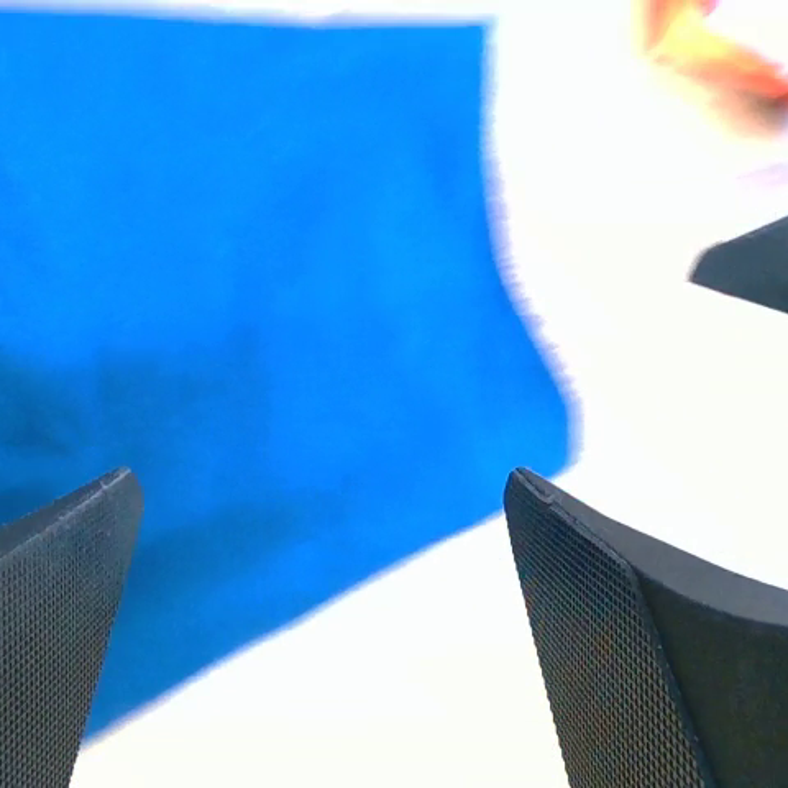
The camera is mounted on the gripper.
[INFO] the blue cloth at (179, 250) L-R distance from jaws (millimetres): 51 to the left
